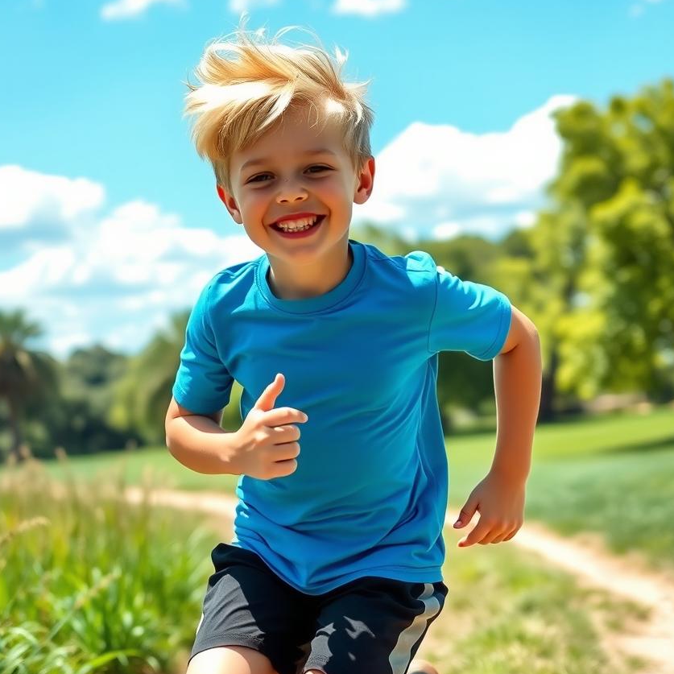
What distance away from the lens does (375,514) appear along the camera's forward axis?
8.93 ft

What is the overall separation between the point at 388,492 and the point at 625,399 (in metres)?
63.7

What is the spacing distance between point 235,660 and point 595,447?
96.7 ft

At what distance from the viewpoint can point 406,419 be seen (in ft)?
9.39

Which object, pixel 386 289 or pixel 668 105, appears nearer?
pixel 386 289

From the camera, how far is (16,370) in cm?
4986

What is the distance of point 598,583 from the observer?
757 cm

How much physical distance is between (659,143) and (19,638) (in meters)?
26.0

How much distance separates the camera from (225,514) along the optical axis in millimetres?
14794

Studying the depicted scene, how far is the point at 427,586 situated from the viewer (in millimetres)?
2773

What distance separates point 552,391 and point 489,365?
23.0ft

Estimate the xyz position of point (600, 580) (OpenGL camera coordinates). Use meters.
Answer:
(2.09, -1.93, -7.77)

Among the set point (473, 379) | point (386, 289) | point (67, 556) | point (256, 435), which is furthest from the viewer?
point (473, 379)

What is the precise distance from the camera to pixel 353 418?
2.74 meters

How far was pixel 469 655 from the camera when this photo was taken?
4.70 m

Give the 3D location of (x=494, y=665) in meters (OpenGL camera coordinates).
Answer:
(0.68, -1.43, -4.24)

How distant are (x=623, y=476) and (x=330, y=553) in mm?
14262

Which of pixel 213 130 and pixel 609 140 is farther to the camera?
pixel 609 140

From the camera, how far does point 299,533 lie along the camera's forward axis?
2.73m

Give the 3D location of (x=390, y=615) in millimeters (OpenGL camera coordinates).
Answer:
(140, -735, -2573)

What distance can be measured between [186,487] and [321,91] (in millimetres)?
18689

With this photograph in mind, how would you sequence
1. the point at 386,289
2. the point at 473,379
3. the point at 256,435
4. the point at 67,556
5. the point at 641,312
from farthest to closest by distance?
1. the point at 473,379
2. the point at 641,312
3. the point at 67,556
4. the point at 386,289
5. the point at 256,435

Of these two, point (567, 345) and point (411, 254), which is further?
point (567, 345)
